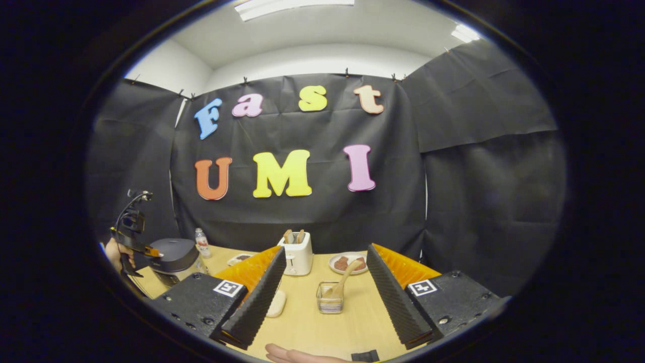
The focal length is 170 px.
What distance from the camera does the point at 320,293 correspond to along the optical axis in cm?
38.7

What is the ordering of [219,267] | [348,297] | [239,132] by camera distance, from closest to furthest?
[348,297], [219,267], [239,132]

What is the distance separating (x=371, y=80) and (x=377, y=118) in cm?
44.0

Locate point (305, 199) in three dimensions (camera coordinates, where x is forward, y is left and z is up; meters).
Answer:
(0.953, 0.108, -0.101)

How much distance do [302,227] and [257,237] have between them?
296mm

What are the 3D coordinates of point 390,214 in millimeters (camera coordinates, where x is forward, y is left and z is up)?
(961, -426, -211)

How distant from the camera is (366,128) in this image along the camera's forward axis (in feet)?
3.276

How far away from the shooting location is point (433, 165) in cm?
88.5

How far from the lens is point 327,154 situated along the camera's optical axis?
38.73 inches

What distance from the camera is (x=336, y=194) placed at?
951mm

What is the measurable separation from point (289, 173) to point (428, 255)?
1130 mm

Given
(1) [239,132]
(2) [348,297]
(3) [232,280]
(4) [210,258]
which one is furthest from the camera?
(1) [239,132]

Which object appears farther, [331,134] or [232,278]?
[331,134]

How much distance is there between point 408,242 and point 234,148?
1.374m

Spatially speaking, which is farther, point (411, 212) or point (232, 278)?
point (411, 212)

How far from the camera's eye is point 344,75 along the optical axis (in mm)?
1027

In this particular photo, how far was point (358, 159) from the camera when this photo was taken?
0.970m

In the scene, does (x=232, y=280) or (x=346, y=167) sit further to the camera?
(x=346, y=167)

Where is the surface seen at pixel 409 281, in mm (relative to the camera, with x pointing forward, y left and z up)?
(76, -55, -70)

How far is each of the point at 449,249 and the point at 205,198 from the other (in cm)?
159.6

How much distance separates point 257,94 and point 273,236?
1.137 m

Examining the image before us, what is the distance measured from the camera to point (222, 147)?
92.3 cm

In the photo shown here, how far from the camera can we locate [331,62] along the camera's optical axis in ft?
3.416
